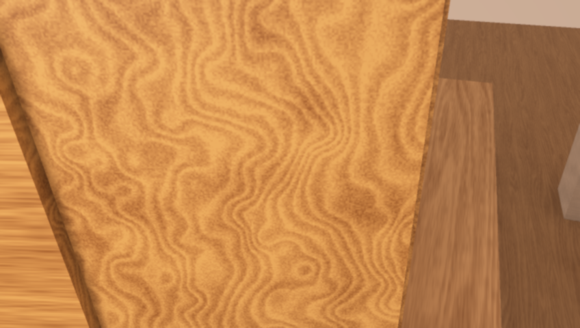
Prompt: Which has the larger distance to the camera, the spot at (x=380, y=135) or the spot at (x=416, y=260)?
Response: the spot at (x=416, y=260)

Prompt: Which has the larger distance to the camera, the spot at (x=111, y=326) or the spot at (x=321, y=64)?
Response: the spot at (x=111, y=326)

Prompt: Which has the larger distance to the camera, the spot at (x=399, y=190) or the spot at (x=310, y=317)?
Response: the spot at (x=310, y=317)

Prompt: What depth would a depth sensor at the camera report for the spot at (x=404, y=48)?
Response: 0.231 m

